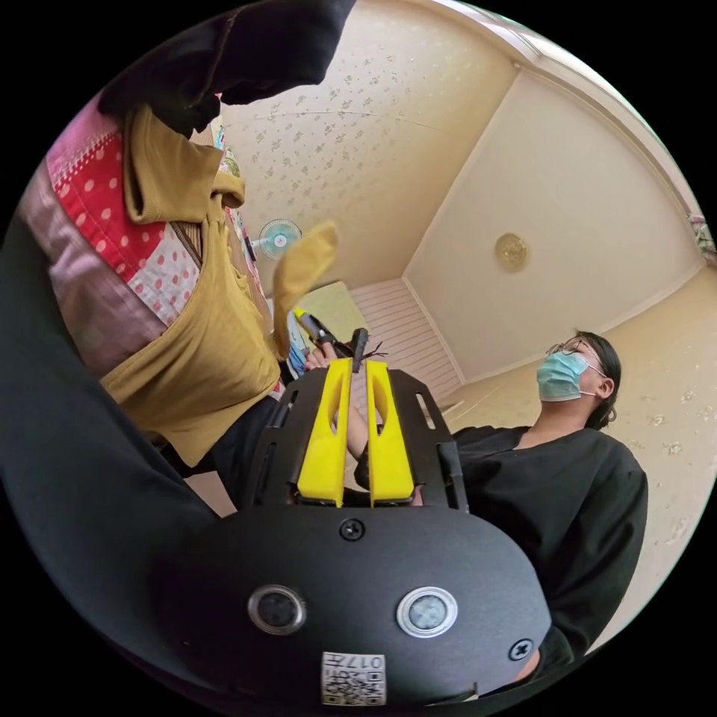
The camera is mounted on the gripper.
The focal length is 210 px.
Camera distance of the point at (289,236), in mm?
1612
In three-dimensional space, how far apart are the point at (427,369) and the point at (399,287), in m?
1.627
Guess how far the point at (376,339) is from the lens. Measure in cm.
336.0
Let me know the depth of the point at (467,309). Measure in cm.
286.8
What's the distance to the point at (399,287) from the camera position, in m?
3.774
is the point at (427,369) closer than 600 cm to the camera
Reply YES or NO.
YES
